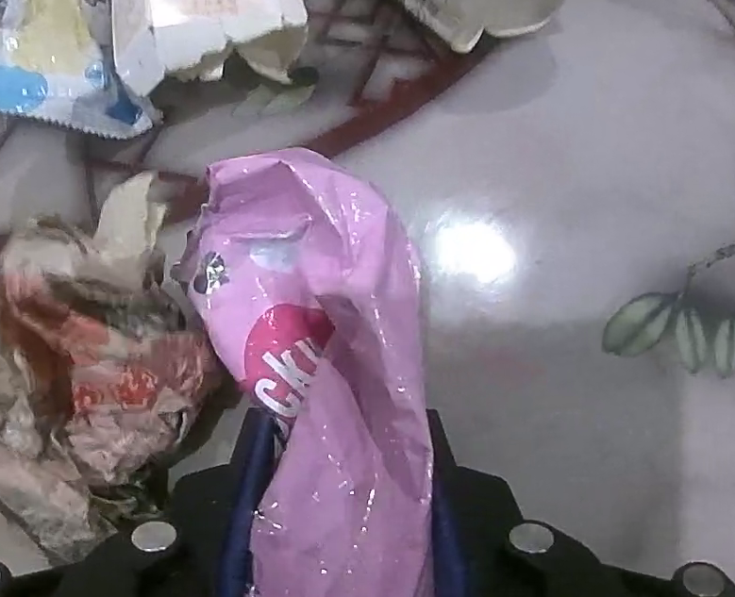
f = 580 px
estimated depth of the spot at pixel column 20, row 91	15.2 cm
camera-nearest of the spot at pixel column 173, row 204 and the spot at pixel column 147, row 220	The spot at pixel column 147, row 220
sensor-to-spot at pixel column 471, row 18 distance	18.1 cm
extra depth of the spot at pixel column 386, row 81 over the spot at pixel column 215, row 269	6.9 cm
